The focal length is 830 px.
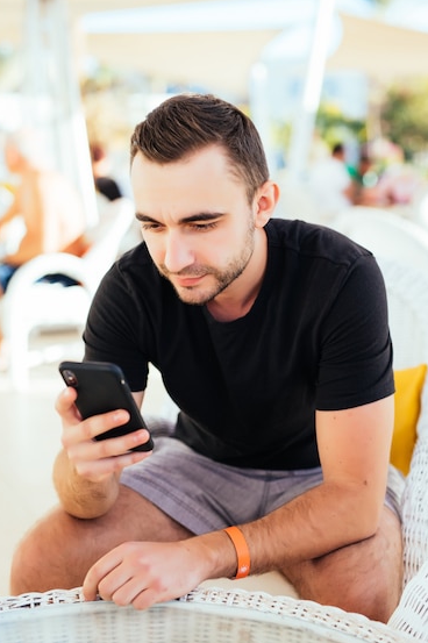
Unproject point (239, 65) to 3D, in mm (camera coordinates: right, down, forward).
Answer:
(424, -4336, 14124)

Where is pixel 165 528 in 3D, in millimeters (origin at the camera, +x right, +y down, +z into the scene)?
(-101, 433, 1748)

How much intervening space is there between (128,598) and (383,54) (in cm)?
1237

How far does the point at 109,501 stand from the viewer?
1.63 meters

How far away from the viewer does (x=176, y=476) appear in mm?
1839

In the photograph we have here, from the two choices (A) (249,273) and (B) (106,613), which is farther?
(A) (249,273)

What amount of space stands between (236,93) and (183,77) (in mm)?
3609

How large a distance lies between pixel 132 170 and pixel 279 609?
834 millimetres

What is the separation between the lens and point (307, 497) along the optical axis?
1.52 meters

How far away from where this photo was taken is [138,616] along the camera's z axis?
121 centimetres

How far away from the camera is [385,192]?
414 inches

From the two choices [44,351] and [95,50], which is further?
[95,50]

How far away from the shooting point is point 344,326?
5.13 ft

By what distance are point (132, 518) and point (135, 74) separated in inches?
1661

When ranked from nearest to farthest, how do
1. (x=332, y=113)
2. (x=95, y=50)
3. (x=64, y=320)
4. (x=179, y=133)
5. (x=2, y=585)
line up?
(x=179, y=133) < (x=2, y=585) < (x=64, y=320) < (x=95, y=50) < (x=332, y=113)

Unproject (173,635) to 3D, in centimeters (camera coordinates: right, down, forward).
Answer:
(-6, 45, 120)

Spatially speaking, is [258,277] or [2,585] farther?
[2,585]

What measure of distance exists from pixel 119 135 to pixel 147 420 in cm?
2887

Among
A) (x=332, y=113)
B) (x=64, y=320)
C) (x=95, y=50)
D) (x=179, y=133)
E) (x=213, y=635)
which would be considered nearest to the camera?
(x=213, y=635)

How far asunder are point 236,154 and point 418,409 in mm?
808

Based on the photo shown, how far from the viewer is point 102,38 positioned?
39.7ft

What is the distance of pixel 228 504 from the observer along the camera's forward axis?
71.8 inches

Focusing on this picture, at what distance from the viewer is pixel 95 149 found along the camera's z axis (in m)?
7.82
